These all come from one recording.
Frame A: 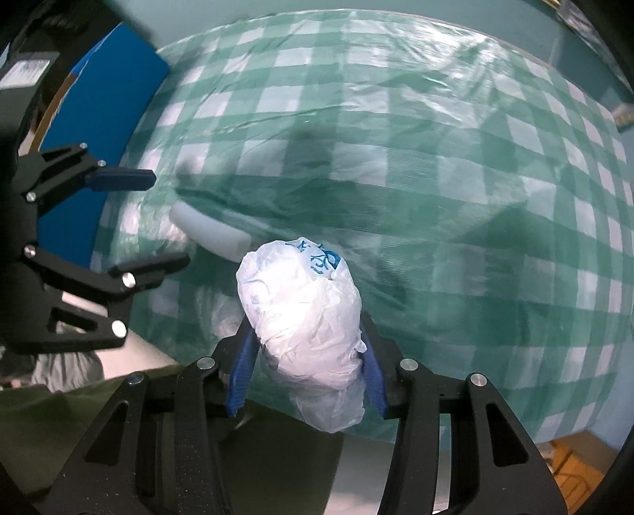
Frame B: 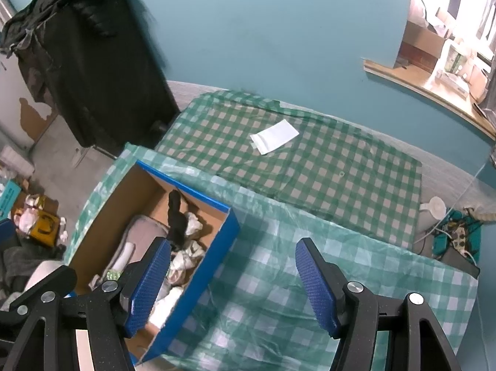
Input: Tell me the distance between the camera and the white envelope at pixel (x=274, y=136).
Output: 929 millimeters
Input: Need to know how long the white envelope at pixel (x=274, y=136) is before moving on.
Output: 193 millimeters
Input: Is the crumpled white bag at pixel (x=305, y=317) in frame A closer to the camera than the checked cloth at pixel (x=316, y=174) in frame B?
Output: yes
